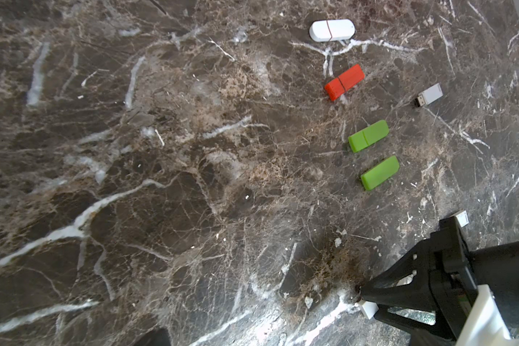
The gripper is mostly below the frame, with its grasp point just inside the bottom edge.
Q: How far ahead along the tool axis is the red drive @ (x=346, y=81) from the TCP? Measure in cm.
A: Around 23.2 centimeters to go.
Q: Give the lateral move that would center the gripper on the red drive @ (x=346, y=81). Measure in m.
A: 0.066 meters to the right.
